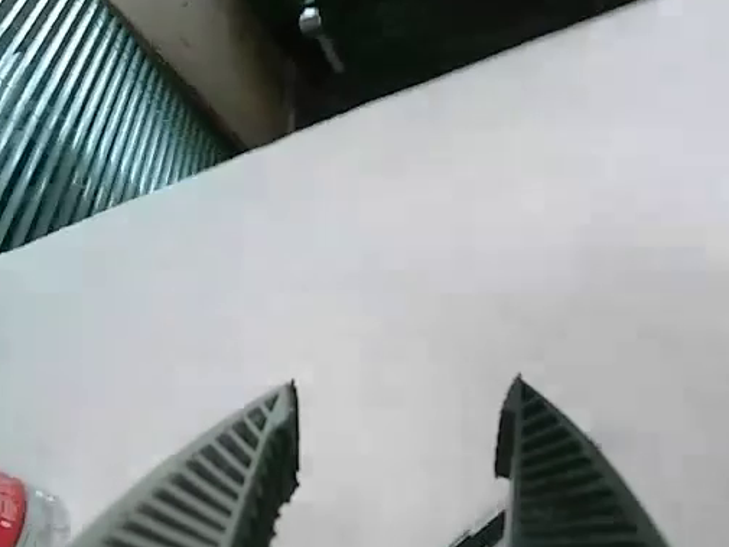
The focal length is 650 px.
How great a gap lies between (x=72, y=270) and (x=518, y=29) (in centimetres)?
52.9

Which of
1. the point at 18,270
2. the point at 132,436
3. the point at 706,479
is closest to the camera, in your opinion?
the point at 706,479

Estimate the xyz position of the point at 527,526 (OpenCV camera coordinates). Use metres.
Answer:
(0.022, 0.035, 0.091)

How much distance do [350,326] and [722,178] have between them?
0.196 meters

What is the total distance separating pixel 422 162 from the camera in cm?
41.5

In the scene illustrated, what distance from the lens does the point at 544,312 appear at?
30.9cm

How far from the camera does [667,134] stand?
0.353 meters

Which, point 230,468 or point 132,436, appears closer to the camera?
point 230,468

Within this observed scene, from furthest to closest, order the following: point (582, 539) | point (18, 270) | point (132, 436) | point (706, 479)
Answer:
point (18, 270), point (132, 436), point (706, 479), point (582, 539)

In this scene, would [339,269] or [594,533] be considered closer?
[594,533]

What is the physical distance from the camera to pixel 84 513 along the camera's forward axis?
343 millimetres

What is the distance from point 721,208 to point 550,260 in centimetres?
7.8

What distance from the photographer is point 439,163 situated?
1.337 ft

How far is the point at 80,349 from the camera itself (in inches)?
17.07

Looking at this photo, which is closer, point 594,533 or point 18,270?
point 594,533

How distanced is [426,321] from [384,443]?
2.67 inches

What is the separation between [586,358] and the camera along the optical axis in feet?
0.941

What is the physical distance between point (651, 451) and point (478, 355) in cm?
8.3

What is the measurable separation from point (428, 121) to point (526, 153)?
83mm

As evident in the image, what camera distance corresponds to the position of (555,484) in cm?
9.8

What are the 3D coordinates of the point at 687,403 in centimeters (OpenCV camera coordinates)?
(12.5, 5.0, 25.9)

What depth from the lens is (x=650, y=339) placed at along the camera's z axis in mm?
282

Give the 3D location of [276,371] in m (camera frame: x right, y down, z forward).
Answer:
(-0.048, 0.053, 0.351)
